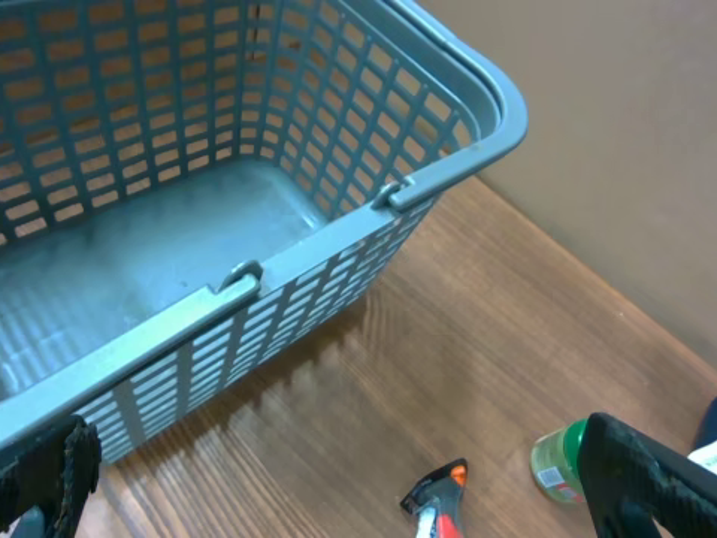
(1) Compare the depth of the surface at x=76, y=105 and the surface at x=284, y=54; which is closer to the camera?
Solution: surface at x=76, y=105
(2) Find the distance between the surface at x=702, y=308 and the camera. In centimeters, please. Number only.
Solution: 63.7
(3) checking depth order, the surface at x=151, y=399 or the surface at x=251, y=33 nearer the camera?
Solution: surface at x=151, y=399
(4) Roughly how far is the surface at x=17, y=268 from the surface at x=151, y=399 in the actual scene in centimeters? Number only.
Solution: 25.6
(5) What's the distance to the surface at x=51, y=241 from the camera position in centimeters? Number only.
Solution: 45.7
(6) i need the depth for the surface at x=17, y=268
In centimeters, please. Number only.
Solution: 43.8
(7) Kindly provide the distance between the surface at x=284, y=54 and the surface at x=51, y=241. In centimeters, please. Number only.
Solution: 29.6
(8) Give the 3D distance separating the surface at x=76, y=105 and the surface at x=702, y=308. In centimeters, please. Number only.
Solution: 74.6
